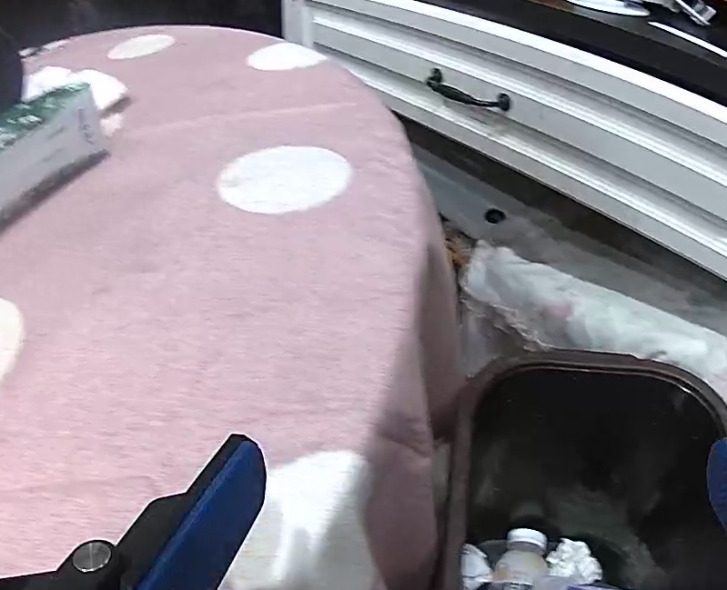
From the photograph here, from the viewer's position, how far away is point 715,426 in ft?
1.14

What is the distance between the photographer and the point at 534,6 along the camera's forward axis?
0.47m

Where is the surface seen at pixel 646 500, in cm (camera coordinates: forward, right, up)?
(44.4, 25.2, -19.4)

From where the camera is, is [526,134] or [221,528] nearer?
[221,528]

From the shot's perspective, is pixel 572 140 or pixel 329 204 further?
pixel 572 140

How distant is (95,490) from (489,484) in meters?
0.41

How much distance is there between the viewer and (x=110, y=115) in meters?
0.38

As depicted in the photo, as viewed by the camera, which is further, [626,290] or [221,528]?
[626,290]

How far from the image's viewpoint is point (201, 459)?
0.552 ft

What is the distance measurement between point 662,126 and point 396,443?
0.38 m

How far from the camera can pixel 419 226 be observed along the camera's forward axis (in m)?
0.26

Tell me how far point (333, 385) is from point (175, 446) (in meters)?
0.06

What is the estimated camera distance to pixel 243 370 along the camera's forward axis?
0.641 feet

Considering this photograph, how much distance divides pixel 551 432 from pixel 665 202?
230 mm

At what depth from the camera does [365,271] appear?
231mm

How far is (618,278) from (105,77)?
551 mm

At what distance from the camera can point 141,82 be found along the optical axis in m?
0.42

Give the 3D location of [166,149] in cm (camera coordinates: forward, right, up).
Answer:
(32.4, -12.4, 8.7)

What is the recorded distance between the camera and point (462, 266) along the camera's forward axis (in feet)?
2.31

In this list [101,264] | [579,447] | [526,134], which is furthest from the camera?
[526,134]

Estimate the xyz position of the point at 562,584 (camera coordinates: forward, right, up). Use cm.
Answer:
(48.8, 18.7, -29.7)

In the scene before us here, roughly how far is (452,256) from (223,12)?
1071mm

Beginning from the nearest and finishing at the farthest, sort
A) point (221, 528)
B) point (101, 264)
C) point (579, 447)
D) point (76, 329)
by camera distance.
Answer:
1. point (221, 528)
2. point (76, 329)
3. point (101, 264)
4. point (579, 447)
